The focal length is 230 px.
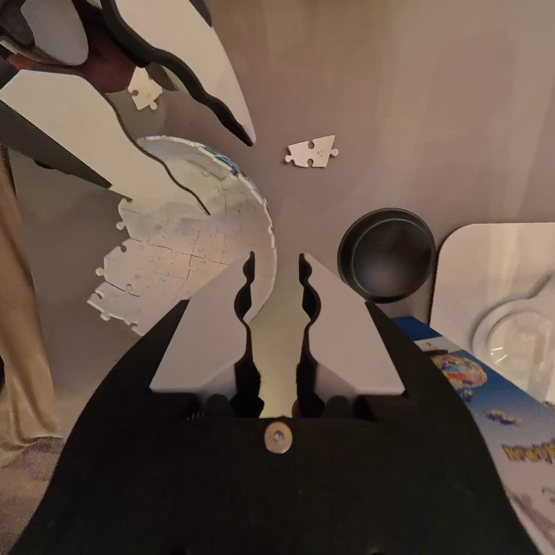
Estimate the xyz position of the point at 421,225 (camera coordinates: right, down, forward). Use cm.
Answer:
(12.9, -4.7, 20.9)

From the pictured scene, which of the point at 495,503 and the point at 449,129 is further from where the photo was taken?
the point at 449,129

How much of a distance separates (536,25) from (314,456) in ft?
1.085

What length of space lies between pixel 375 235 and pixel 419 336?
0.306ft

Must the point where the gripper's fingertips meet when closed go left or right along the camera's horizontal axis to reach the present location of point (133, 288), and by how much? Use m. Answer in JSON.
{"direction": "left", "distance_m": 0.109}

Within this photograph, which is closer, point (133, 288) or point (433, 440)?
point (433, 440)

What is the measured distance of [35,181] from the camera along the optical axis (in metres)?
0.215

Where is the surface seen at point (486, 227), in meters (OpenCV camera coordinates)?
(0.190, -0.045, 0.212)

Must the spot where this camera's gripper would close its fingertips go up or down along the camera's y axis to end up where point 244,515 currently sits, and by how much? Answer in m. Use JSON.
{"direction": "down", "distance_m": 0.055}

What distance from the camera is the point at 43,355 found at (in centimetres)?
28.2

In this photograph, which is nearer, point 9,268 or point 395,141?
point 395,141

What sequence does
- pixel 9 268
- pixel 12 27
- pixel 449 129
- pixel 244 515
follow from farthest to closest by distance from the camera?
pixel 9 268, pixel 449 129, pixel 12 27, pixel 244 515

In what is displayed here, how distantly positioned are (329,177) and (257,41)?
12.1cm

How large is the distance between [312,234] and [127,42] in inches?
6.58

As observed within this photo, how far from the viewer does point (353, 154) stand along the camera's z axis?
0.673 feet

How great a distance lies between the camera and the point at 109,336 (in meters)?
0.248

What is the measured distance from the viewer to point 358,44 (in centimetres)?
18.7

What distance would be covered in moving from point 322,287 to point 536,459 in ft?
0.359

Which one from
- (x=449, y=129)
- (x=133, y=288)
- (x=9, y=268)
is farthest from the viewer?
(x=9, y=268)

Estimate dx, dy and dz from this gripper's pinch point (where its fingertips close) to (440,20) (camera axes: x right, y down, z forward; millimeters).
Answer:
(127, -186, 29)

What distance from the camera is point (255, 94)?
0.644ft

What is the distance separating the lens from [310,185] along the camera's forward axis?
0.694 feet

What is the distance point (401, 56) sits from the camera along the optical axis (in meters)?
0.188

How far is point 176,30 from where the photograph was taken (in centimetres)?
10.2

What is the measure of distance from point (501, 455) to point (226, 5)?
32.9 centimetres

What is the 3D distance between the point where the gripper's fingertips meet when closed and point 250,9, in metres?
0.199

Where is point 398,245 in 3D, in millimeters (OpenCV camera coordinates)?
(108, -29, 209)
